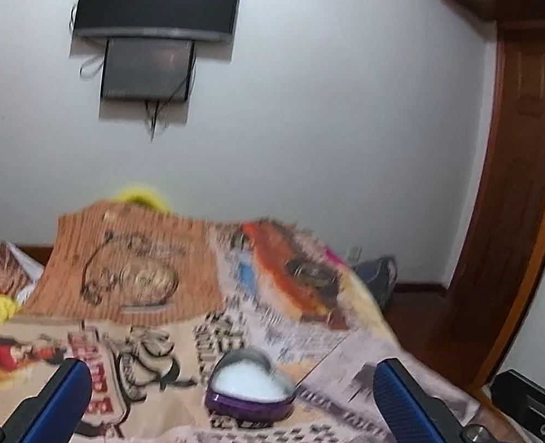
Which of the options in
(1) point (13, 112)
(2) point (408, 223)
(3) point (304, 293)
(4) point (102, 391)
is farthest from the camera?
(2) point (408, 223)

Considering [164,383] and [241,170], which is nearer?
[164,383]

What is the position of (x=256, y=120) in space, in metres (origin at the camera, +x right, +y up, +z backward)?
(-0.068, 0.492, -1.584)

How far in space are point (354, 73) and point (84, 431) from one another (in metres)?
1.83

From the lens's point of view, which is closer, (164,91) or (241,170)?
(164,91)

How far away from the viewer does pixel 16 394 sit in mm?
257

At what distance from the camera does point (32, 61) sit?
3.844 feet

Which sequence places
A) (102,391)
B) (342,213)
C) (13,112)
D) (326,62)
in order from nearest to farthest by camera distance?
(102,391) < (13,112) < (326,62) < (342,213)

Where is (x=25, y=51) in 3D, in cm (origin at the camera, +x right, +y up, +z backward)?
(-112.7, 87.4, -114.4)

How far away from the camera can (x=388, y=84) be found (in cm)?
171.0

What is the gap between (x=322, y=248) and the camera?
1.00 metres

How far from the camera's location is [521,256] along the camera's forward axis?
5.165 feet

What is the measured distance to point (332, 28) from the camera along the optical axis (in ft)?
5.06

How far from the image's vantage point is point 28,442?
0.05 metres

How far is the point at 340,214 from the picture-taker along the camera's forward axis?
6.108 feet

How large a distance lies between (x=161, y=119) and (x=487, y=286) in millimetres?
2091

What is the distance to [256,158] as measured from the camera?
1637 mm

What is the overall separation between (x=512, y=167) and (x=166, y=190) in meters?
2.03

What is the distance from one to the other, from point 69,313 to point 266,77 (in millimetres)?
1372

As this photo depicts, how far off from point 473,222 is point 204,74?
1.88 metres

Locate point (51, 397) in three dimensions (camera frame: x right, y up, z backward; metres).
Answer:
(-0.062, -0.048, -0.070)

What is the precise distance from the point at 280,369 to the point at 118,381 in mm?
212

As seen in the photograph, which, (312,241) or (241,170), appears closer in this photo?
(312,241)
